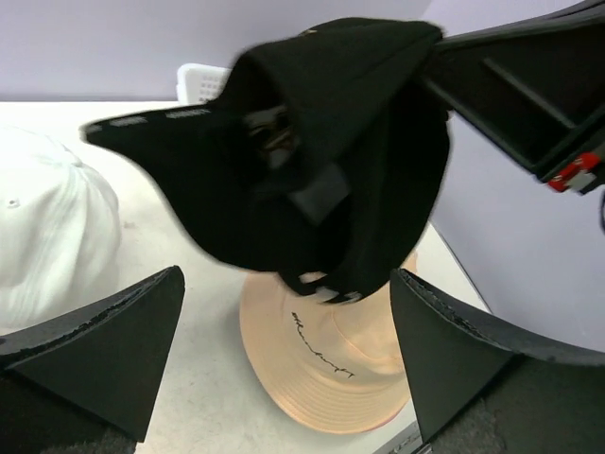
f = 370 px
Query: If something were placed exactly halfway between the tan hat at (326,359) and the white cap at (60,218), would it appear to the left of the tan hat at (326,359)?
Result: yes
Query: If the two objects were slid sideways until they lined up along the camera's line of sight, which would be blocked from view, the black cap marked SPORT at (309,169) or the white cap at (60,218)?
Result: the white cap
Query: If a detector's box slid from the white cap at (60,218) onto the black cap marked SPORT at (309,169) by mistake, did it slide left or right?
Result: right
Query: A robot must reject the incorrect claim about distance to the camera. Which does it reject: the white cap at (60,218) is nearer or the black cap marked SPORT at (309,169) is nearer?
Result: the white cap is nearer
